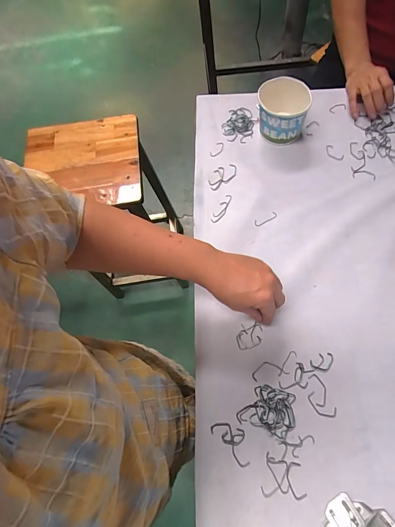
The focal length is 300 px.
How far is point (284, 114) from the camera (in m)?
0.52
